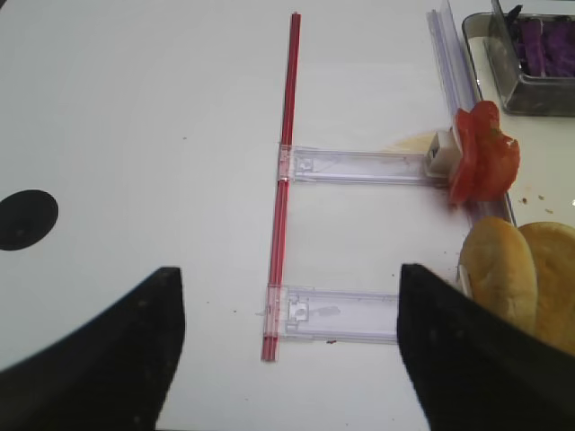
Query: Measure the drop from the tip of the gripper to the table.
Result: ~21.2 cm
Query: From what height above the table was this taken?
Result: ~32.9 cm
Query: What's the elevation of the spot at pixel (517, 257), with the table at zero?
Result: ~10.1 cm
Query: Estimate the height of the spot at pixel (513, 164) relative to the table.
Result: ~5.9 cm
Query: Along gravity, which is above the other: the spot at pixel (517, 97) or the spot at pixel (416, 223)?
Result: the spot at pixel (517, 97)
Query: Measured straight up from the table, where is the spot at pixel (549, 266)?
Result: ~6.4 cm
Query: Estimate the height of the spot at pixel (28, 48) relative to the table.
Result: ~0.0 cm
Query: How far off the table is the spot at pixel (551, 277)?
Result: ~6.3 cm
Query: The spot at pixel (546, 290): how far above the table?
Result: ~5.9 cm
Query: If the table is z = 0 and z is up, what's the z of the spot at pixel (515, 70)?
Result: ~3.9 cm
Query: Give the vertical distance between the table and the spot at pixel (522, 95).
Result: ~2.6 cm
